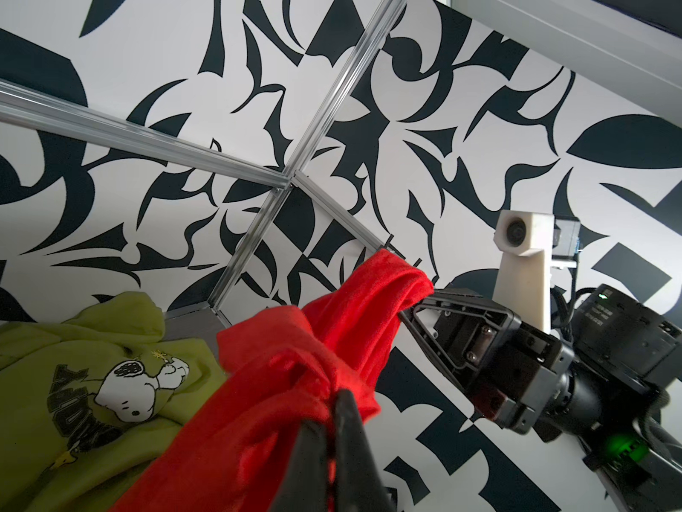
How much extra distance from the camera does pixel (481, 446) have compared with pixel (526, 373)? A rough figure will do.
Pixel (481, 446) is farther from the camera than pixel (526, 373) by 469 mm.

How much extra distance from the camera does pixel (440, 40) have compared with pixel (106, 257)? A rough figure will do.
Pixel (440, 40) is farther from the camera than pixel (106, 257) by 130 mm.

How much extra distance from the camera does pixel (482, 280) have compared with pixel (2, 432)? A rough figure will do.
Pixel (482, 280) is farther from the camera than pixel (2, 432) by 317 mm.

For this image, determine the depth of pixel (182, 333). A rough figure will do.
In this image, the depth of pixel (182, 333) is roughly 705 mm.

If you stretched a string from pixel (182, 333) straight to pixel (526, 373), how long would it be? A rough figure will do.
The straight-line distance between pixel (182, 333) and pixel (526, 373) is 740 mm.

